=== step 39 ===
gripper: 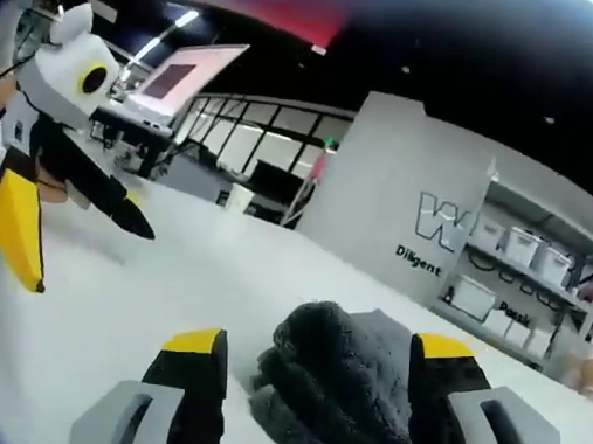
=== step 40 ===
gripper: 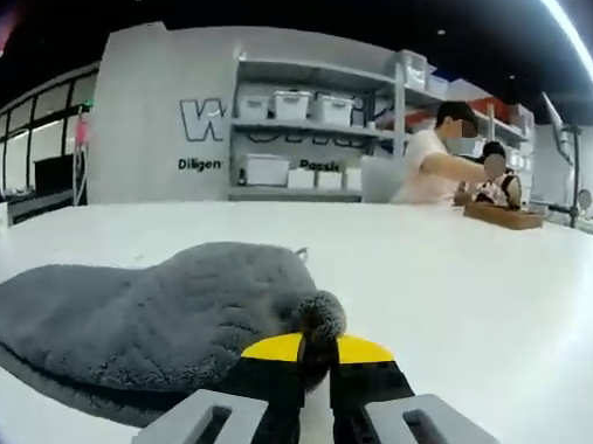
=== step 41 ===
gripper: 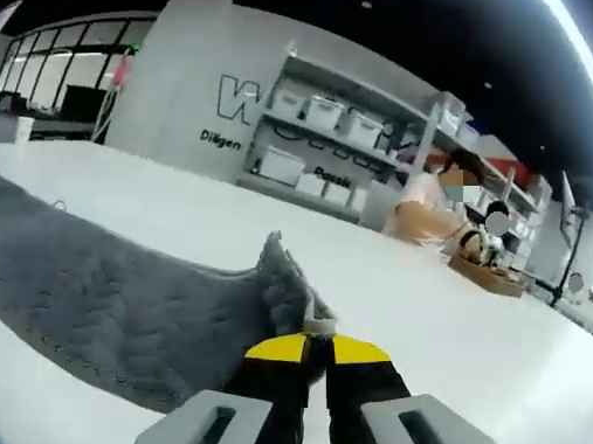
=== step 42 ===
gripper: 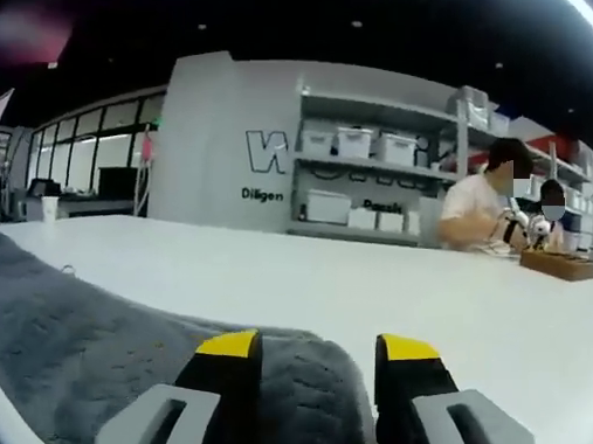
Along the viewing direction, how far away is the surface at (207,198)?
2.66 m
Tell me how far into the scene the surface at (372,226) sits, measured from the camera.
2.10 m
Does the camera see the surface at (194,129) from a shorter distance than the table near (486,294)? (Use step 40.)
no
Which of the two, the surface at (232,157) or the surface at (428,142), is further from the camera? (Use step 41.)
the surface at (232,157)
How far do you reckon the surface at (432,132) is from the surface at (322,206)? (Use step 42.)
1.56 m
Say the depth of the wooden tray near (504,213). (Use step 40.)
0.63 m
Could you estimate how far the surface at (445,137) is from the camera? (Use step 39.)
2.37 m
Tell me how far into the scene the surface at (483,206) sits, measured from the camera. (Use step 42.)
0.89 m
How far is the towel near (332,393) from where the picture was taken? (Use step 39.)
0.11 m
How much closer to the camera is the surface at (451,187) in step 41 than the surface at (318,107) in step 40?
0.87 m
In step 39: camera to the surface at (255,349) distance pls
0.19 m
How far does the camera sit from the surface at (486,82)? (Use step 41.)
1.93 m
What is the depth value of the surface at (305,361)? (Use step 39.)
0.13 m
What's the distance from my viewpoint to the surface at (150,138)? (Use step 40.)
2.20 m
